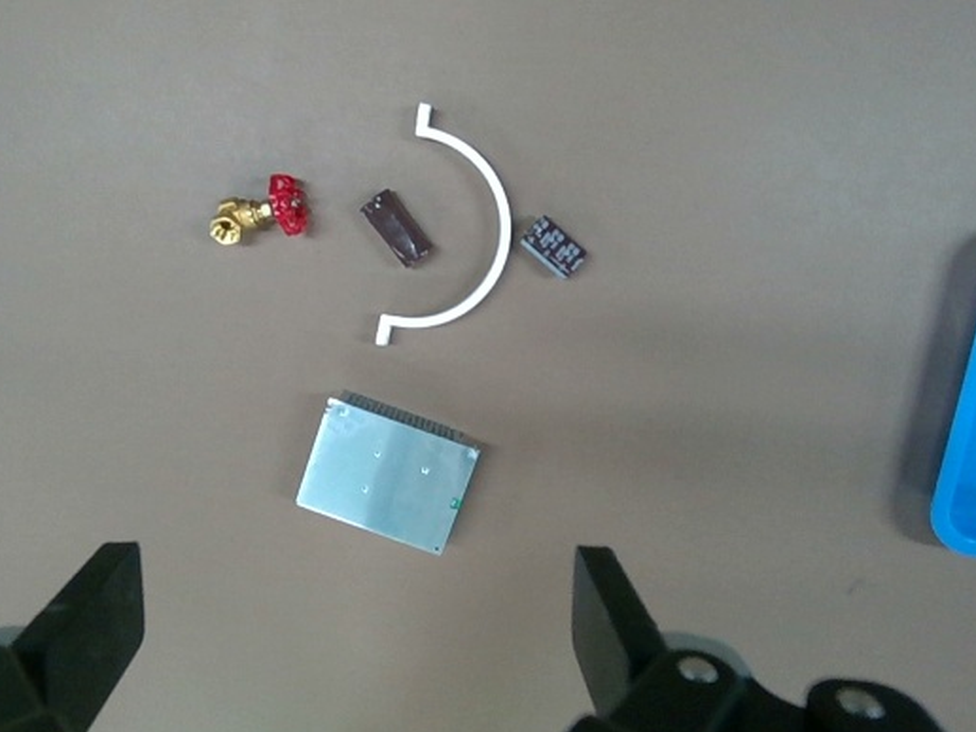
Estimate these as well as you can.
### Guess how far the red-handled brass valve near <286, 205> is from the lens.
a. 0.920 m b. 0.364 m c. 0.578 m d. 0.229 m
c

### Tell me how to nudge the arm so it's aiming right at the red-handled brass valve near <286, 205>.
a. right by 0.082 m, down by 0.107 m b. right by 0.082 m, up by 0.107 m c. left by 0.082 m, down by 0.107 m d. left by 0.082 m, up by 0.107 m
d

